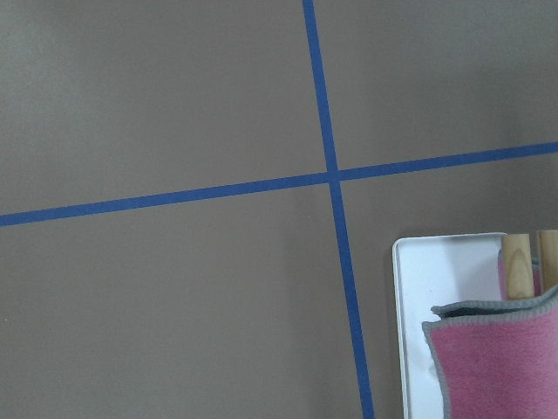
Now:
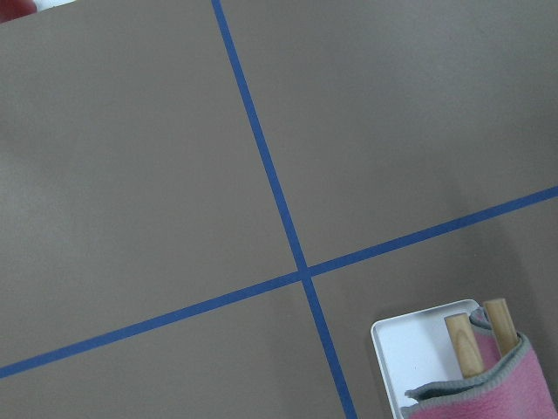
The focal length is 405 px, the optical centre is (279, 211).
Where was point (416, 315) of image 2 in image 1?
[443, 239]
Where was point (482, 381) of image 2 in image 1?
[531, 305]
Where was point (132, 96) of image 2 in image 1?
out of view
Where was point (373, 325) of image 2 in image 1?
[396, 241]
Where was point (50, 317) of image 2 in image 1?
[51, 173]
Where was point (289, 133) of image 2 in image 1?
[345, 18]
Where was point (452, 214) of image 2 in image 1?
[505, 142]
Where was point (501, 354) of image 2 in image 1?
[545, 287]
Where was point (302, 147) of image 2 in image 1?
[357, 37]
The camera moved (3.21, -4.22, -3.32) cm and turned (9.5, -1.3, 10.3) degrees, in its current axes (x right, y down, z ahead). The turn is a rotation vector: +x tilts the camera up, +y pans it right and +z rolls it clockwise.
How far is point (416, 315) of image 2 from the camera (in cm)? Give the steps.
Same point in image 1: (443, 239)
Lens distortion: small
With the camera's turn undone = (443, 239) rotated by (-9.5, 1.3, -10.3) degrees = (466, 276)
Shift in x = 466 − 416 = 50 px
Pixels from centre = 466 − 279 = 187 px
Depth = (focal length × move right − pixels from centre × move ahead) / shift = (405 × 3.21 − 187 × (-3.32)) / 50 = (1300.05 − (-620.84)) / 50 = 1920.89 / 50 = 38.4 cm
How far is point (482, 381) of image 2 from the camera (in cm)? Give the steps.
Same point in image 1: (531, 305)
Lens distortion: small
With the camera's turn undone = (531, 305) rotated by (-9.5, 1.3, -10.3) degrees = (576, 329)
Shift in x = 576 − 482 = 94 px
Pixels from centre = 576 − 279 = 297 px
Depth = (focal length × move right − pixels from centre × move ahead) / shift = (405 × 3.21 − 297 × (-3.32)) / 94 = (1300.05 − (-986.04)) / 94 = 2286.09 / 94 = 24.3 cm
